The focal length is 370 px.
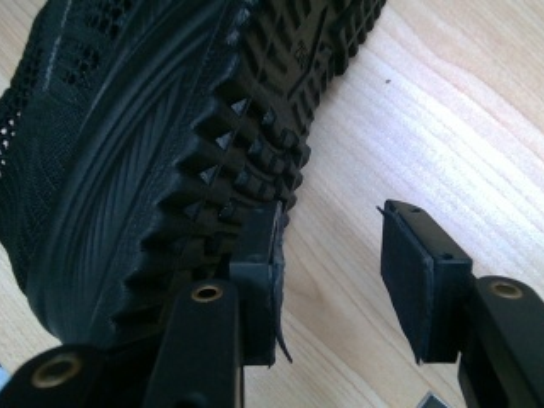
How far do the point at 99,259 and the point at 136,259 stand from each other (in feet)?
0.04

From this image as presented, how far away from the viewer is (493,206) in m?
0.16

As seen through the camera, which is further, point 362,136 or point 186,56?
point 362,136

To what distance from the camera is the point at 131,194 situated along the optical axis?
8.7 centimetres

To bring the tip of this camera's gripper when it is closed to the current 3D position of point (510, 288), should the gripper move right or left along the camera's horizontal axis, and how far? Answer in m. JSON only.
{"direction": "right", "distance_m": 0.027}

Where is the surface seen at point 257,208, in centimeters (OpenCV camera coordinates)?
(-0.4, 0.1, 9.8)

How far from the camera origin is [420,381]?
0.505 ft

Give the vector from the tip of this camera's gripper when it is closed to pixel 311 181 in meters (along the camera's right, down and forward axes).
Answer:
(0.001, -0.017, 0.059)

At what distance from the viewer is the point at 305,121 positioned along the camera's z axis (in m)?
0.14

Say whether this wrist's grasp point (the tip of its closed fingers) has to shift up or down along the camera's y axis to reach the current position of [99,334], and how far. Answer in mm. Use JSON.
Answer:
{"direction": "down", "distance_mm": 21}

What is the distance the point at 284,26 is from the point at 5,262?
16.1 cm

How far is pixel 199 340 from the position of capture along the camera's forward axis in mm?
57

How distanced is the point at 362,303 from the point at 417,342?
0.280 feet

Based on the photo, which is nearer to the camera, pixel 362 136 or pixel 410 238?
pixel 410 238

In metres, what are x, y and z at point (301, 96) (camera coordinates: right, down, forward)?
(0.011, -0.039, 0.133)

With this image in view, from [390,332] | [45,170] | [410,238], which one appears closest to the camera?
[410,238]

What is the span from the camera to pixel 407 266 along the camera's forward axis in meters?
0.08

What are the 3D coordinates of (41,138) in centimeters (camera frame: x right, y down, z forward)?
(-6.4, -1.8, 10.9)

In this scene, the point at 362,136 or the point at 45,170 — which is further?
the point at 362,136

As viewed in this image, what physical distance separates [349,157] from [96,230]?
11.5 cm

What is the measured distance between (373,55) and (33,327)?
0.20 metres

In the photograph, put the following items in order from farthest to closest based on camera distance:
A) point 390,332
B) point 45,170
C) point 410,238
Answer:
point 390,332, point 45,170, point 410,238

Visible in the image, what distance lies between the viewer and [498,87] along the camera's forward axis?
16.9 centimetres

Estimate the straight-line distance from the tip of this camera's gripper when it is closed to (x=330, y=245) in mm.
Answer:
56

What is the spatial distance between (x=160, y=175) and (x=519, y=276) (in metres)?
0.16

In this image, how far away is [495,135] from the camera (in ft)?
0.54

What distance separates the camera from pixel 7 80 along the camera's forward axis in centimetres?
18.9
